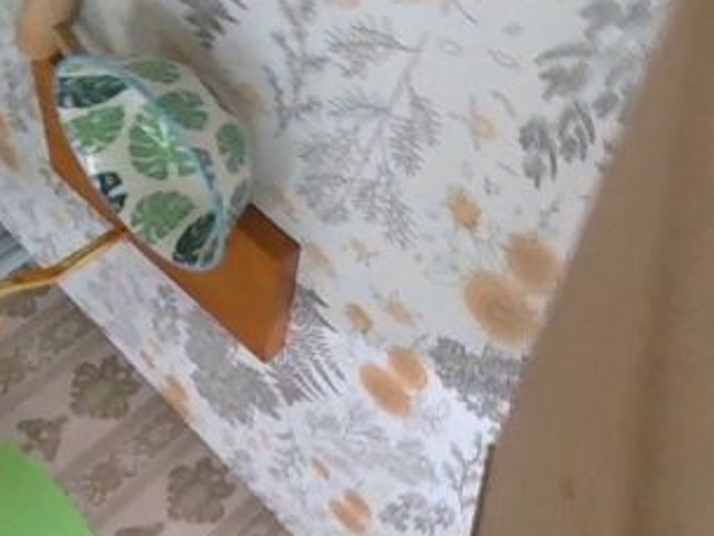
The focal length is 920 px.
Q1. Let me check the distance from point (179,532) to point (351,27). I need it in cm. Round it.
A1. 65 centimeters

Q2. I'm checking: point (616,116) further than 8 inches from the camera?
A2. yes

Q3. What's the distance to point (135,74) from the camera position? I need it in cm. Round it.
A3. 43 centimeters

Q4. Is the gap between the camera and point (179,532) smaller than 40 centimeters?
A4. no

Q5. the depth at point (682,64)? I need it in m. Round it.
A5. 0.15 meters

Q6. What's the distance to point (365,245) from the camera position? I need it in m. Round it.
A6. 0.47 meters

